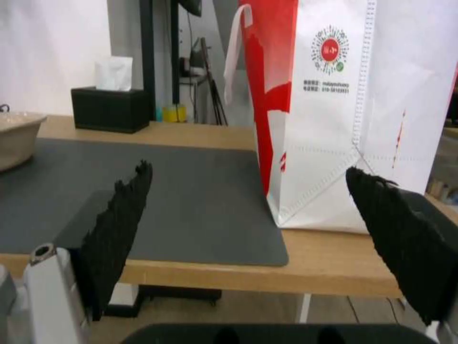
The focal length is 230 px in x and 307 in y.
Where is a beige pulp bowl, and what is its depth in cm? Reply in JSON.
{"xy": [14, 136], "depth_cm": 45.5}
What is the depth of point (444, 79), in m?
0.290
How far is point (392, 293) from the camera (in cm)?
30.2
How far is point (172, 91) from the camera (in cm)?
151.7
